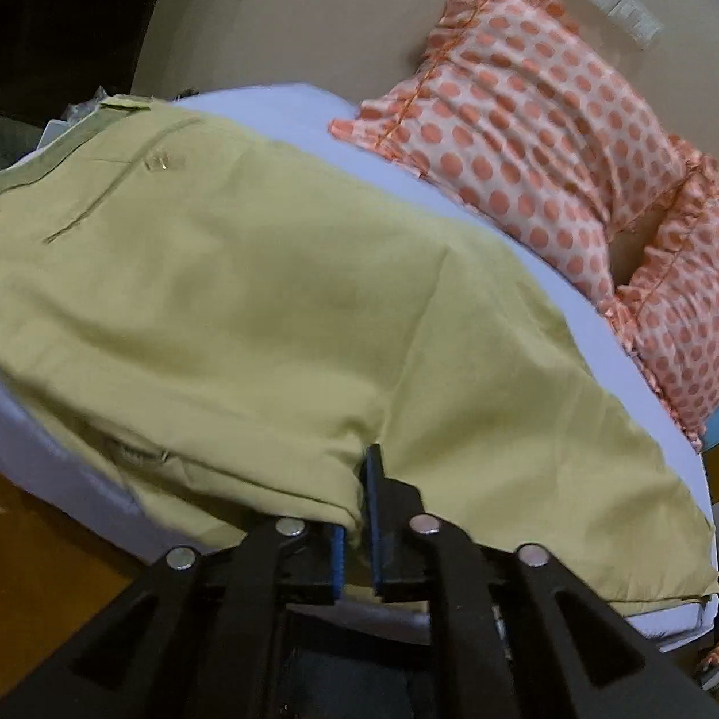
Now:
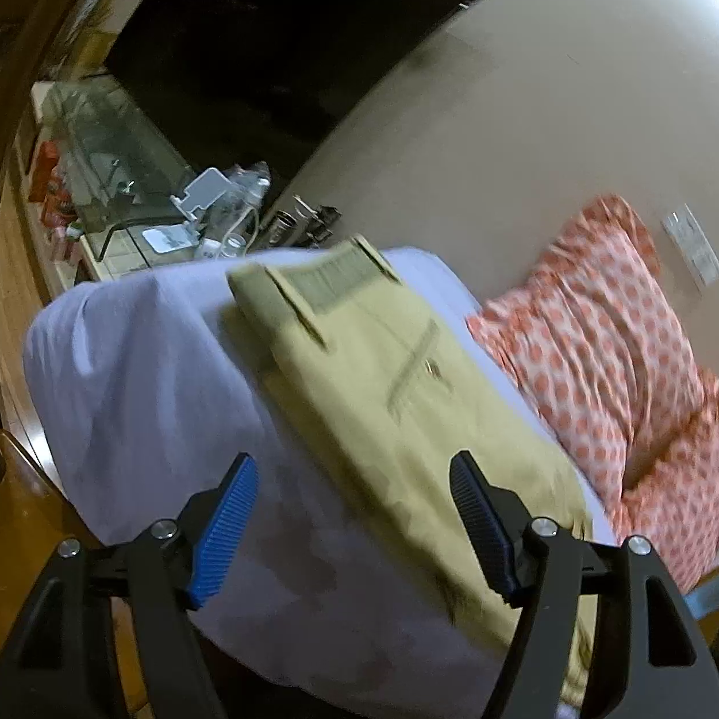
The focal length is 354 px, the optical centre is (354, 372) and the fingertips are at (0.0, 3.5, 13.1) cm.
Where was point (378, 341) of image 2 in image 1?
[87, 177]
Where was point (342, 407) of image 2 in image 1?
out of view
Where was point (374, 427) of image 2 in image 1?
out of view
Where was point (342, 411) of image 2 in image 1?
out of view
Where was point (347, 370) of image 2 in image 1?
[5, 227]
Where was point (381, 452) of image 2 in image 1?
out of view
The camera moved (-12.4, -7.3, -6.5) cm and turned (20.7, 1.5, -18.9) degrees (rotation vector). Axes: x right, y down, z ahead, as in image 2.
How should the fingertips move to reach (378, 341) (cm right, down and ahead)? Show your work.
In image 1: (87, 177)
Lens distortion: too large to triangulate
Depth by eye ≈ 20.8 cm
Right of the camera = (x - centre x) × depth / focal length = (378 - 354) × 20.8 / 354 = 1.4 cm
Down from the camera = (y - centre y) × depth / focal length = (341 - 372) × 20.8 / 354 = -1.8 cm
From the fingertips = (right, down, depth) - fingertips = (1.4, -1.8, 20.8) - (0.0, 3.5, 13.1) = (1.4, -5.3, 7.7) cm
Between the fingers? no
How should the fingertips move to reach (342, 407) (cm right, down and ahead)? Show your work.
In image 1: out of view, so can't triangulate
Depth by eye ≈ 13.8 cm
Right of the camera = (x - centre x) × depth / focal length = (342 - 354) × 13.8 / 354 = -0.5 cm
Down from the camera = (y - centre y) × depth / focal length = (407 - 372) × 13.8 / 354 = 1.4 cm
From the fingertips = (right, down, depth) - fingertips = (-0.5, 1.4, 13.8) - (0.0, 3.5, 13.1) = (-0.5, -2.1, 0.7) cm
Between the fingers? no
